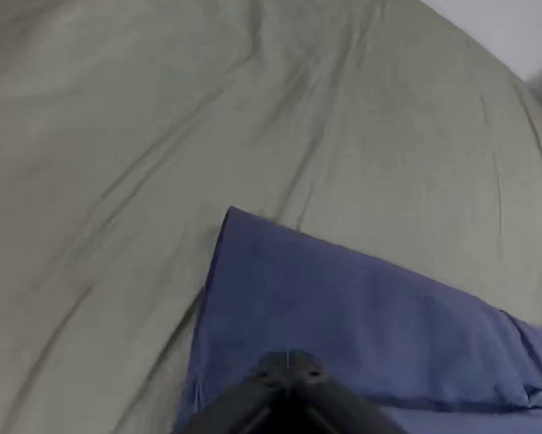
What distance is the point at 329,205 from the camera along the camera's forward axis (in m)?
0.26

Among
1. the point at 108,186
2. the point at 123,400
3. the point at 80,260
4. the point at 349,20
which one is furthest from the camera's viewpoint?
the point at 349,20

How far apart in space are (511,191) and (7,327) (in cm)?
58.0

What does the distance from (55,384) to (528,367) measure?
38.3cm

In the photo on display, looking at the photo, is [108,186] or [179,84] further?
[179,84]

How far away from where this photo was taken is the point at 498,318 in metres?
0.26

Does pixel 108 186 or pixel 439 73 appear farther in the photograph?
pixel 439 73

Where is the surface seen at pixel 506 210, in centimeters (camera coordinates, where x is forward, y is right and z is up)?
(37.6, 31.8, 0.9)

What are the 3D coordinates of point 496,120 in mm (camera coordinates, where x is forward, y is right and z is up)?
(527, 435, 189)

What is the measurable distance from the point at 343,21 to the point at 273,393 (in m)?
0.53

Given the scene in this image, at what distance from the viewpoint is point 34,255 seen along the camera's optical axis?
0.531 ft

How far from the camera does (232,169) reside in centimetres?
24.2

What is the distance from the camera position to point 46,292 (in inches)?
6.13

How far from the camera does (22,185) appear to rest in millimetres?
178

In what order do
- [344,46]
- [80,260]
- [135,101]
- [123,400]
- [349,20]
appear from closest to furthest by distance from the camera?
1. [123,400]
2. [80,260]
3. [135,101]
4. [344,46]
5. [349,20]

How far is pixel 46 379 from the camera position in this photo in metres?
0.13

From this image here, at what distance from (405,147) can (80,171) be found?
315 millimetres

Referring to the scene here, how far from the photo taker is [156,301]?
6.96 inches

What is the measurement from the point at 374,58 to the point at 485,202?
254 mm

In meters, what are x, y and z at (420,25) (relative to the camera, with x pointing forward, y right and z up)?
(0.637, 0.344, 0.448)

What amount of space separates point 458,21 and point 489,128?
2.158ft

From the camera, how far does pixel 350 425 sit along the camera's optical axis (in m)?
0.07

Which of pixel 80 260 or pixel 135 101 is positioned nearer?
pixel 80 260
